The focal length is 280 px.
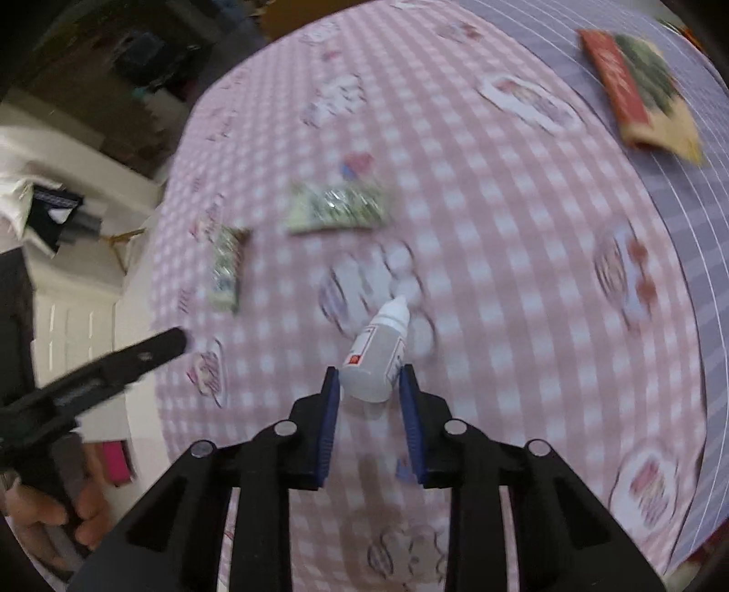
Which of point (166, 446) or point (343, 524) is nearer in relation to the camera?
point (343, 524)

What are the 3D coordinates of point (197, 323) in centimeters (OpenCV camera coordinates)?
(-16.5, 1.9, 23.8)

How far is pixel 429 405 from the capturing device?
0.09m

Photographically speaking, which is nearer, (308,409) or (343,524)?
(308,409)

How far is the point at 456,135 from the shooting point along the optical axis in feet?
0.61

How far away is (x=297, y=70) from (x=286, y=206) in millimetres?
249

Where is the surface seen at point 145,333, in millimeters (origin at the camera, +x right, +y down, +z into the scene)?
(-1493, 193, 1444)

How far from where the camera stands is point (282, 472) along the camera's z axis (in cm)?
6.3

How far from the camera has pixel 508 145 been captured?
170 millimetres

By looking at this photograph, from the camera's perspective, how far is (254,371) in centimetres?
20.6

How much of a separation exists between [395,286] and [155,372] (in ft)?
0.98

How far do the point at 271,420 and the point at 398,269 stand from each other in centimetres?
14.6

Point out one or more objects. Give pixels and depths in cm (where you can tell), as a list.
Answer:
- dropper bottle (375, 353): 12.6 cm
- red packet (638, 82)

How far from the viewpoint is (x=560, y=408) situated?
131mm

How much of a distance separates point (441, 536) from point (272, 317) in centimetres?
20.5

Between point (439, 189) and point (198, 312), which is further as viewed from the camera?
point (198, 312)

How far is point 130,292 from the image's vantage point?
1635 mm

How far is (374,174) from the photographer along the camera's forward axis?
20.2 centimetres
